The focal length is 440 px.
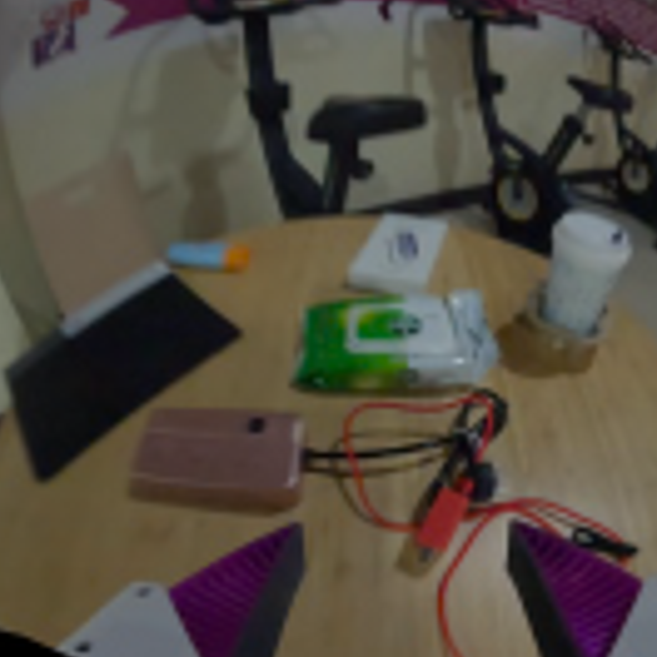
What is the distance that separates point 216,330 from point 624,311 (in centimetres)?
56.7

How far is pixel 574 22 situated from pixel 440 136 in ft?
4.615

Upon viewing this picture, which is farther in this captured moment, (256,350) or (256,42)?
(256,42)

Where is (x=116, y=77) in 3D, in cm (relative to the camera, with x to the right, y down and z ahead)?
(-92.6, -103.7, 138.9)

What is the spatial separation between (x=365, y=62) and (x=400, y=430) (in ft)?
6.517

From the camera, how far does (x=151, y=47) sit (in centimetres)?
137.9

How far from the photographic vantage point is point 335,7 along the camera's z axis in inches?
62.53

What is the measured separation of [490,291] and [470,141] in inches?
85.26

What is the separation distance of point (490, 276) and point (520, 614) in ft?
1.533

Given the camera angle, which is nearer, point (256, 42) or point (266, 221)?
point (256, 42)

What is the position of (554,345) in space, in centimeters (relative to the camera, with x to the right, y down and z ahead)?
(26.9, 1.7, 47.2)

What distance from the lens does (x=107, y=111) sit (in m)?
1.463

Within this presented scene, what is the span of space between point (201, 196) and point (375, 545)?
6.232ft

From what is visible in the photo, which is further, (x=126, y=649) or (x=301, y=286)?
(x=301, y=286)

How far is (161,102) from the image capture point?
1.560m

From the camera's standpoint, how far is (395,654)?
247 mm

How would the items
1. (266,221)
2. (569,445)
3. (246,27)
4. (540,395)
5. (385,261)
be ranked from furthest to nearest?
(266,221) → (246,27) → (385,261) → (540,395) → (569,445)

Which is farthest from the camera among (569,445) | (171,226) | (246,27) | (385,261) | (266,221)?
(266,221)

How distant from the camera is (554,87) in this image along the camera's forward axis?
7.565ft

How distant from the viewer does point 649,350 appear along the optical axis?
1.504 ft

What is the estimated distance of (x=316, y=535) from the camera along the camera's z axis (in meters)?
0.331

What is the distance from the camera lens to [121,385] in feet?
1.557

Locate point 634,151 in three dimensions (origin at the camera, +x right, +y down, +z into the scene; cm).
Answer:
(195.7, -126.0, 219.8)
